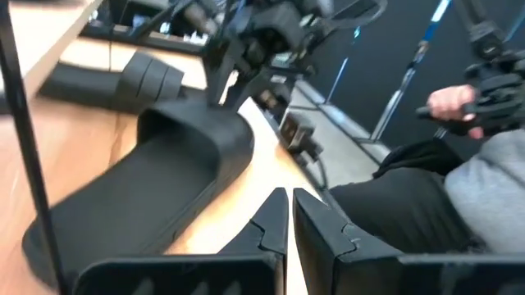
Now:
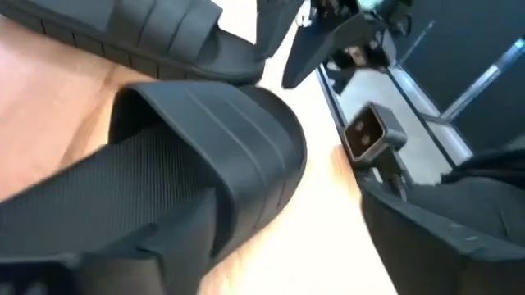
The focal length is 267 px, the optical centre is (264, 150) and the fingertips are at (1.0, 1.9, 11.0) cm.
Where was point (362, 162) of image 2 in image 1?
[292, 147]
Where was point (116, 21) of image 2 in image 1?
[122, 85]
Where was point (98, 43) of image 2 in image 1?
[106, 100]
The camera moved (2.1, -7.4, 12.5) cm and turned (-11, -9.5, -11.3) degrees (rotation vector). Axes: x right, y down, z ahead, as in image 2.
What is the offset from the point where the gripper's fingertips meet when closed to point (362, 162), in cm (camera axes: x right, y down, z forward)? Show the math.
Match in image 1: (292, 147)
Lens distortion: small
With the camera's turn undone = (292, 147) rotated by (11, 9.5, 11.3) degrees = (344, 105)
Parallax in y = 105 - 162 = -57 px
Pixels from centre = 105 - 150 = -45 px
Depth = (focal length * move down - pixels from centre * move ahead) / parallax = (267 * (-7.4) - (-45) * 12.5) / (-57) = (-1975.8 - (-562.5)) / (-57) = -1413.3 / (-57) = 24.8 cm
Right of the camera = (x - centre x) * depth / focal length = (362 - 264) * 24.8 / 267 = 9.1 cm
Down from the camera = (y - centre y) * depth / focal length = (162 - 150) * 24.8 / 267 = 1.1 cm
From the fingertips = (right, down, depth) - fingertips = (9.1, 1.1, 24.8) - (1.0, 1.9, 11.0) = (8.1, -0.8, 13.8) cm
If I closed now, would that point be between the fingertips? no
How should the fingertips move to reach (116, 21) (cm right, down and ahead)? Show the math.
Match in image 1: (122, 85)
Lens distortion: small
With the camera's turn undone = (122, 85) rotated by (11, 9.5, 11.3) degrees = (186, 11)
Parallax in x = 186 - 116 = 70 px
Pixels from centre = 186 - 264 = -78 px
Depth = (focal length * move right - pixels from centre * move ahead) / parallax = (267 * 2.1 - (-78) * 12.5) / 70 = (560.7 - (-975)) / 70 = 1535.7 / 70 = 21.9 cm
Right of the camera: about -12.3 cm
Down from the camera: about -10.8 cm
From the fingertips = (right, down, depth) - fingertips = (-12.3, -10.8, 21.9) - (1.0, 1.9, 11.0) = (-13.3, -12.7, 10.9) cm
If I closed now, would that point be between the fingertips? no
